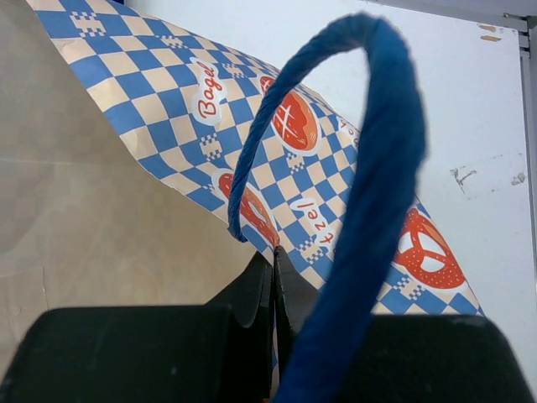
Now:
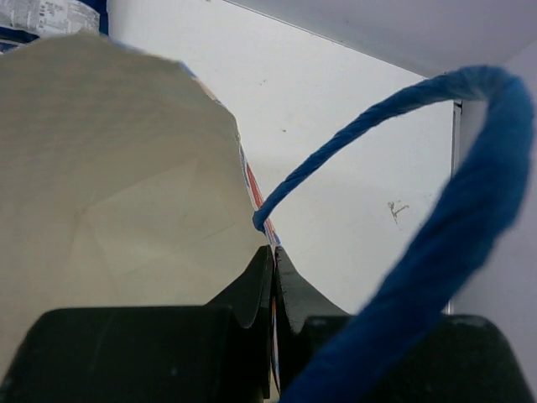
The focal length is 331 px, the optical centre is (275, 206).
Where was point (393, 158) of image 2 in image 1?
[451, 119]
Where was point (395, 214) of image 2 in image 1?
[461, 182]
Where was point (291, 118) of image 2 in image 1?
[328, 91]
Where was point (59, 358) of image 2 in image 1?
on the gripper
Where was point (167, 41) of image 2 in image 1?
[189, 30]
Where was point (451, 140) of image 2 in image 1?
[521, 89]
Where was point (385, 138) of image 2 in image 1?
[439, 98]
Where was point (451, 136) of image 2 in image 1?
[520, 84]
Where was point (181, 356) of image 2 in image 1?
on the gripper
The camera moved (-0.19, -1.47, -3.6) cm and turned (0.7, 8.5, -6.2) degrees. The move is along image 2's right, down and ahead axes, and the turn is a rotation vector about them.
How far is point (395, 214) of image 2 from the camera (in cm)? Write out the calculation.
In image 1: (461, 182)
Lens distortion: small
With the camera's turn undone = (461, 182) rotated by (-0.7, -8.5, 6.2) degrees = (402, 204)
Disparity in y = 204 - 214 = -10 px
Pixels from centre = 204 - 206 = -2 px
Depth = (focal length * move down - pixels from centre * move ahead) / disparity = (331 * (-1.47) - (-2) * (-3.6)) / (-10) = (-486.57 - 7.2) / (-10) = -493.77 / (-10) = 49.4 cm
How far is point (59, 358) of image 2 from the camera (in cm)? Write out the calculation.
In image 1: it moves with the camera, so can't triangulate
Depth by eye: about 3.1 cm
